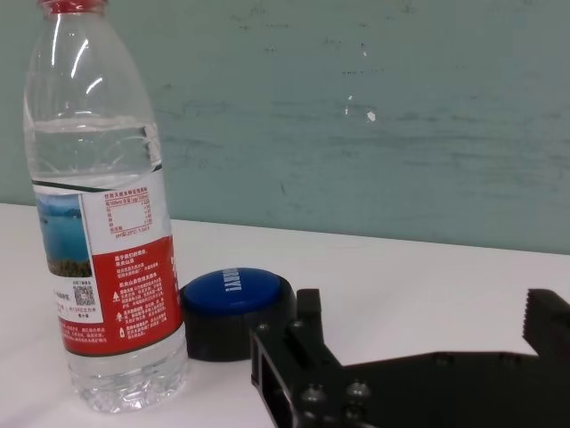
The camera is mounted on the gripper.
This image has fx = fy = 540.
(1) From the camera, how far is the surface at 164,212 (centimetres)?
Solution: 28.5 cm
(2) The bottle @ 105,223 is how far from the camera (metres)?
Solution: 0.259 m
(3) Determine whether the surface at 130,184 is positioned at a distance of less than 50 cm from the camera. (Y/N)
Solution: Y
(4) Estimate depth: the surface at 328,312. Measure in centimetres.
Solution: 39.5 cm
